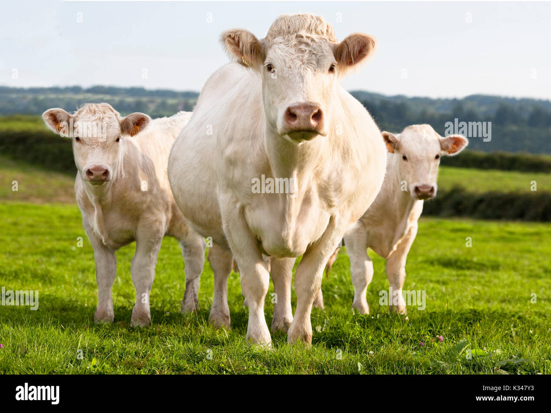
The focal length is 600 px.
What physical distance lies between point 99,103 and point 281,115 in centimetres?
328

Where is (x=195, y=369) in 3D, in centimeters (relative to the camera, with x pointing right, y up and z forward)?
(-61, -123, 452)

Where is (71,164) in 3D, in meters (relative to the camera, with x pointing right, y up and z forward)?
(-13.70, 2.79, 40.02)

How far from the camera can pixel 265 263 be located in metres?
5.54

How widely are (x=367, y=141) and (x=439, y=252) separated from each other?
10.2 m

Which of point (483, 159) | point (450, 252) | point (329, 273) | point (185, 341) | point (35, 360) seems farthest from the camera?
point (483, 159)

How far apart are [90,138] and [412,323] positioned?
12.9 feet

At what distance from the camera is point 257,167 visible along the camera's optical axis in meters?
5.05

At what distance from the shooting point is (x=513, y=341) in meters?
5.97

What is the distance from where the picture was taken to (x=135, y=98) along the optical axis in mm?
39615

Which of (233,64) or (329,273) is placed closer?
(233,64)

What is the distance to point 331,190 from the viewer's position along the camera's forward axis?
5192 mm

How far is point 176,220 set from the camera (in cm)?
755

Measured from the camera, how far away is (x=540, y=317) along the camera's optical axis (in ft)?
26.0

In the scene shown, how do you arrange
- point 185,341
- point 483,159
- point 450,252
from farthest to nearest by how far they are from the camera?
1. point 483,159
2. point 450,252
3. point 185,341

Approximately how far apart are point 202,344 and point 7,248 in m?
9.23

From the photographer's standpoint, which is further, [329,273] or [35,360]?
[329,273]

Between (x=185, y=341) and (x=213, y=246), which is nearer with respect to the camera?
(x=185, y=341)

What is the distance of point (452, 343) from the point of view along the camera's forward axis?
542 cm

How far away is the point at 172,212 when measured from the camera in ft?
24.4

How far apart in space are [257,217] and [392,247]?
3049 millimetres

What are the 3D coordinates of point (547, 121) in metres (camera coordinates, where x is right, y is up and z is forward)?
(35.63, 11.19, 78.35)

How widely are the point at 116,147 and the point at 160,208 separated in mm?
876
